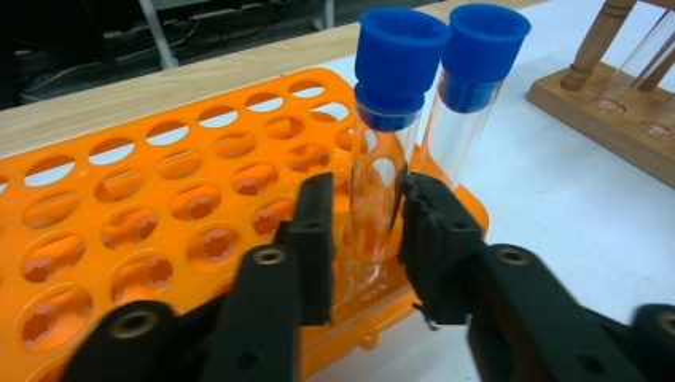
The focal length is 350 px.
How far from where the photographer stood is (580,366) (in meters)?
0.044

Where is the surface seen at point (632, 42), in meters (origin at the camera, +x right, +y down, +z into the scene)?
(0.269, -0.135, 0.311)

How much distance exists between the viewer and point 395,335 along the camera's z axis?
13.8 cm

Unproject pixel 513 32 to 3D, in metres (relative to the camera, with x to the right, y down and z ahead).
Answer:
(0.036, -0.032, 0.069)

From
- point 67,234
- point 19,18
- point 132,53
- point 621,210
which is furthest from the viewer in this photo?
point 132,53

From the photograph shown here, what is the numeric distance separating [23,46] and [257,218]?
1.892m

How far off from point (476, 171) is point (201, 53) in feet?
5.409

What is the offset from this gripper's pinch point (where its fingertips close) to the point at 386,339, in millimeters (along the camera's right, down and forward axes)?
(9, 53, 25)

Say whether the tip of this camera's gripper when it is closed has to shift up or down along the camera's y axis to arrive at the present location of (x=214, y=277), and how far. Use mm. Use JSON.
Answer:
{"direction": "down", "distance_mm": 19}

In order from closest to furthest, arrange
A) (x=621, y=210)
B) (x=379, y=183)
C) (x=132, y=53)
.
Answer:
(x=379, y=183), (x=621, y=210), (x=132, y=53)

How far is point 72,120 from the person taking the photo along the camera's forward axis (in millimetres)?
266

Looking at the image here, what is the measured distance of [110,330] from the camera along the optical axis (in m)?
0.055

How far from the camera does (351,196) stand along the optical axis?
0.280ft

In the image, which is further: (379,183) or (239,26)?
(239,26)

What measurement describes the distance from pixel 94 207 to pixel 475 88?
0.419 feet

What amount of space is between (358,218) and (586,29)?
0.376 m

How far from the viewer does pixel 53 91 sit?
1.377 meters

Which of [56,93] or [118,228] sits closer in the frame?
[118,228]

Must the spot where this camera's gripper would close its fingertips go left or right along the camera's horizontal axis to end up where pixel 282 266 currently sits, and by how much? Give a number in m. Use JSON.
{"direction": "left", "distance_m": 0.021}

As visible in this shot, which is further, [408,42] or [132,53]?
[132,53]

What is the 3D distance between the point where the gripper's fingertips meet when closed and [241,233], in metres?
0.043

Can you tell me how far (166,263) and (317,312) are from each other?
57mm

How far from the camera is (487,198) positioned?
0.187 metres

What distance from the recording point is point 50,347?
92mm

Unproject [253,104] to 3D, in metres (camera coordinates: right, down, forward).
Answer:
(-0.040, -0.043, 0.170)

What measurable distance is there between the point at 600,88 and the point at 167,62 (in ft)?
5.011

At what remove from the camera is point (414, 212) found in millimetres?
82
